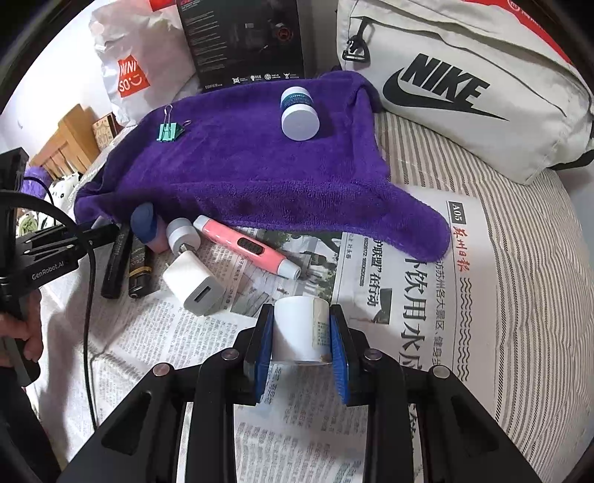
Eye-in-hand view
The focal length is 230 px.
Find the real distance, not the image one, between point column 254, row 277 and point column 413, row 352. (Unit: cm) 10.8 cm.
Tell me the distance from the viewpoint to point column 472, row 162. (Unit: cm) 18.7 cm.
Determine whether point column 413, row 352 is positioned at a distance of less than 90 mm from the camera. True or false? False.
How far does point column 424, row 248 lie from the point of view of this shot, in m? 0.127 m.
